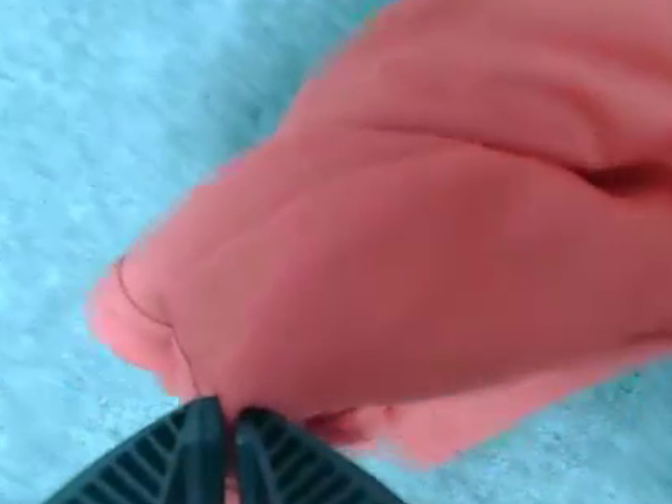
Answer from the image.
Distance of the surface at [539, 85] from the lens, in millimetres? 191 mm.
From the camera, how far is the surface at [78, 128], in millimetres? 322 mm.
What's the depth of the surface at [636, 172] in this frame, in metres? 0.203 m.
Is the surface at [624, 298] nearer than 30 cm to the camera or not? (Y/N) Y.
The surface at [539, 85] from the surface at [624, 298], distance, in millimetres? 59 mm.
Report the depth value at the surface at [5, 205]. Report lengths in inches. 13.1 in.
